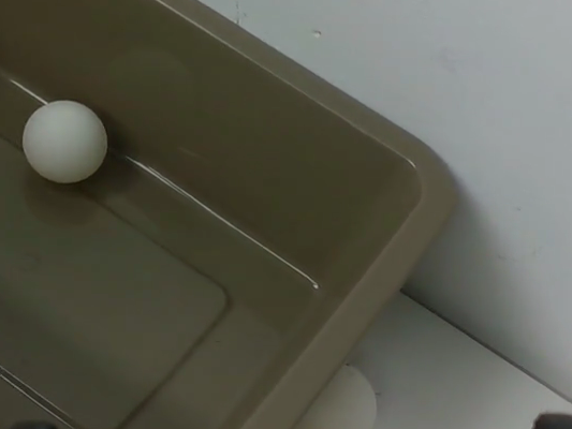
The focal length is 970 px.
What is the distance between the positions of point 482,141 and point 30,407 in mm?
224

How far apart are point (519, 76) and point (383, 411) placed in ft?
0.543

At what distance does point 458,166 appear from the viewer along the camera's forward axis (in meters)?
0.429

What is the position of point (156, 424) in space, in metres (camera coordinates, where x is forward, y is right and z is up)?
(0.424, -0.057, -0.092)

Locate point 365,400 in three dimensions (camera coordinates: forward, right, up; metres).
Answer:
(0.411, 0.034, -0.079)

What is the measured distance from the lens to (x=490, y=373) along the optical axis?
475mm

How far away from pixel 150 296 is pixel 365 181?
11.7 centimetres

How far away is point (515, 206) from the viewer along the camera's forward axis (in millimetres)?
426

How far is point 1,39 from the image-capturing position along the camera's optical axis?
20.38 inches

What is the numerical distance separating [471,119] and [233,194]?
0.135 meters

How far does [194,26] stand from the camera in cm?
44.3

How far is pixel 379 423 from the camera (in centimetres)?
44.5

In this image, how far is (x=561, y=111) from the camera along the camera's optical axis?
0.384 metres

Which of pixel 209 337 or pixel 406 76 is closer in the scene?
pixel 406 76

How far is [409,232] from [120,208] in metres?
0.164

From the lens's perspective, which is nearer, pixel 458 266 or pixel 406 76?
pixel 406 76

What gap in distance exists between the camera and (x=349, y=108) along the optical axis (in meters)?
0.432

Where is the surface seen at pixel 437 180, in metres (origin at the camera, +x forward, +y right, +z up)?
(0.417, 0.065, 0.014)

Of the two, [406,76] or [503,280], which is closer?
[406,76]

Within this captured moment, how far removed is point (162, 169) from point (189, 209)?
0.027 metres

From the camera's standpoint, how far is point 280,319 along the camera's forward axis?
0.471 metres
